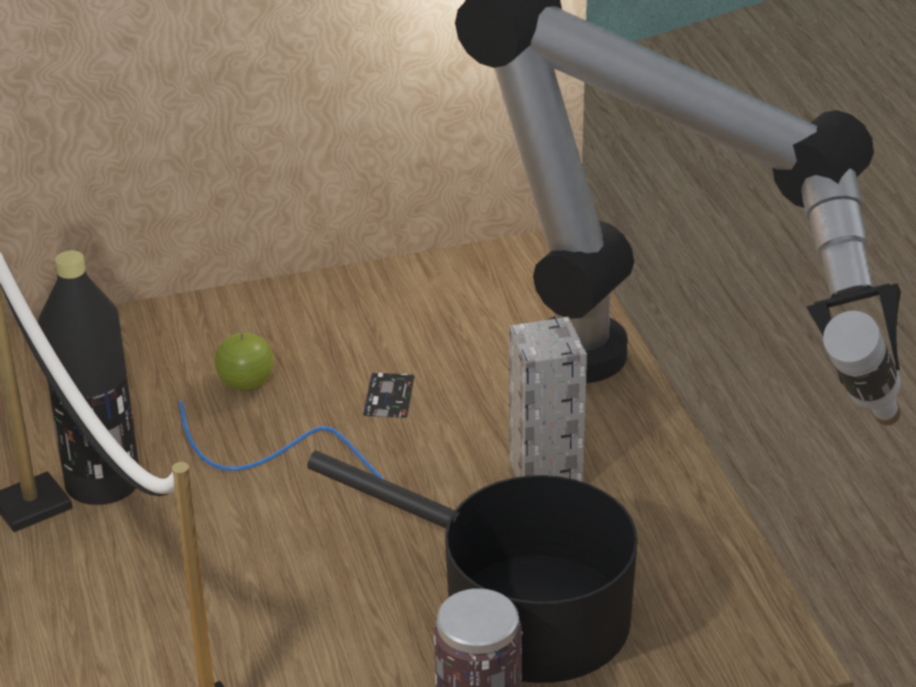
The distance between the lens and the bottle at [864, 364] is 2.23 m.
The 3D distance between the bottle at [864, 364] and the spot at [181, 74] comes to 0.90 m.
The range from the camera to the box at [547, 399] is 2.29 m.
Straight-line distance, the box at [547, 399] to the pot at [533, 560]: 0.18 m.
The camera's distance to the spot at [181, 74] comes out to 2.53 m.
